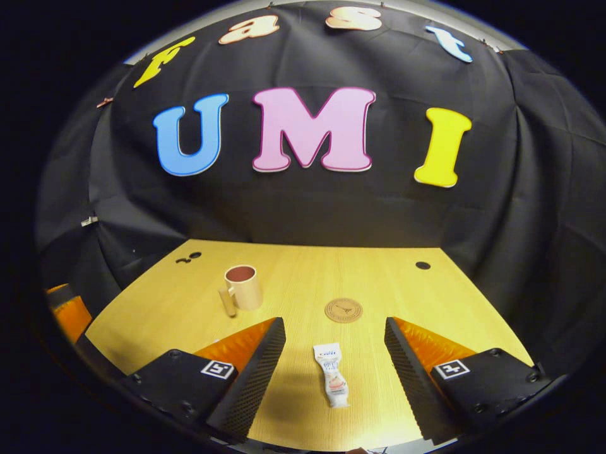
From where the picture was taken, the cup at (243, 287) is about 416 mm away.
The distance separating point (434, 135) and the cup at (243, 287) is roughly 723 mm.
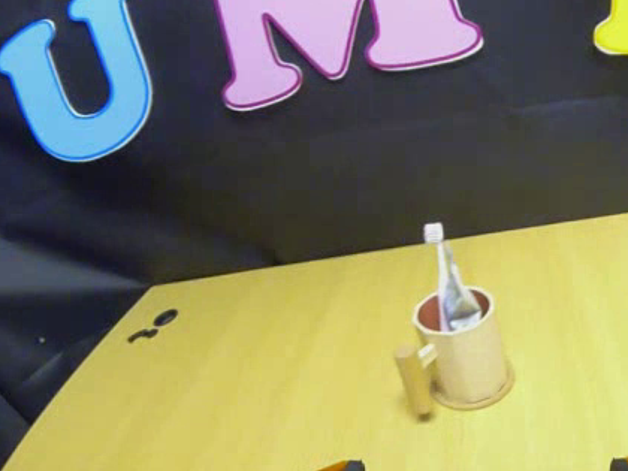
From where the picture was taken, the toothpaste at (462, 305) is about 406 mm away.
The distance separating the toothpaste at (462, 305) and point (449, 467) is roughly 166 mm.
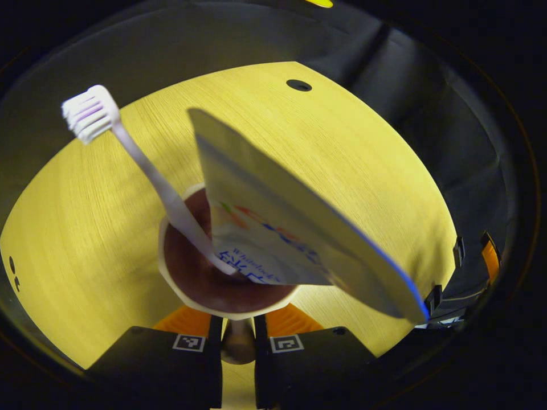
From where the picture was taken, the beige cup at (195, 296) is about 73 mm away.
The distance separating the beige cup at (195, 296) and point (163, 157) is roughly 197 mm.
